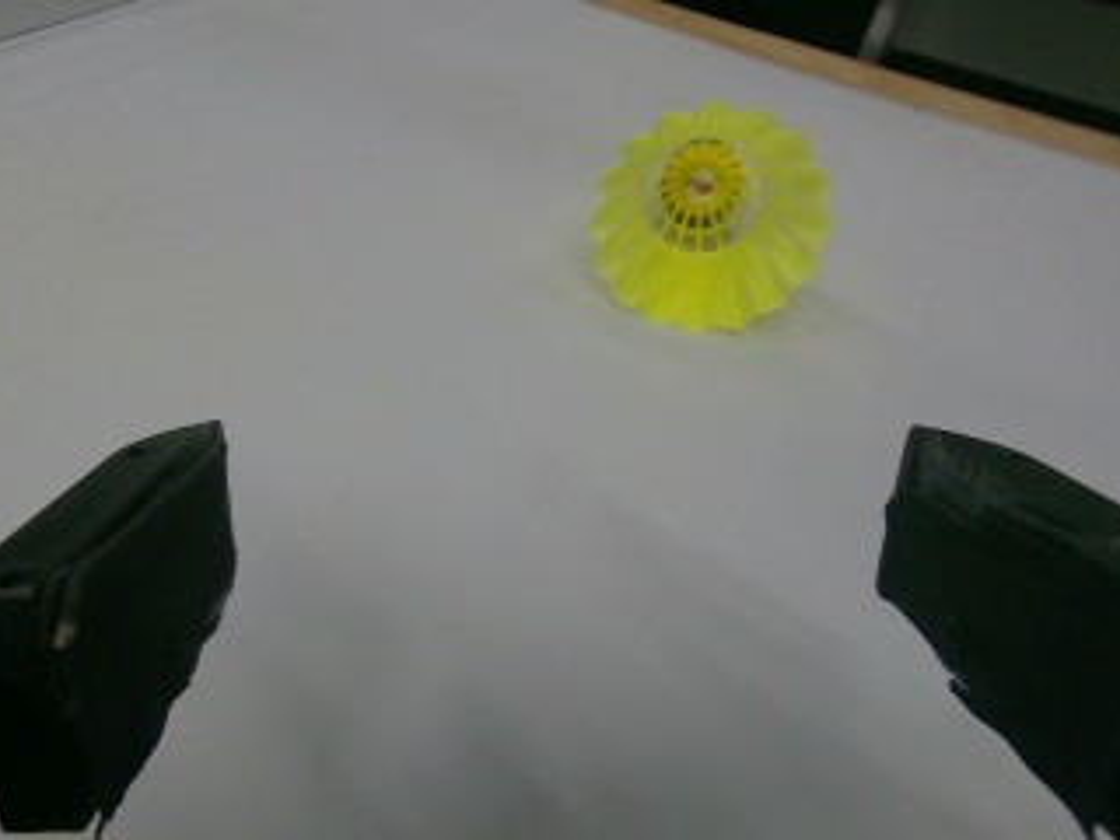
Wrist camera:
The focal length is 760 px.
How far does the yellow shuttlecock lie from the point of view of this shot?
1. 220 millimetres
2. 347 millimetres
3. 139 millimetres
1
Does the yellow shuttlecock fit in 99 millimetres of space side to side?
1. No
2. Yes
2
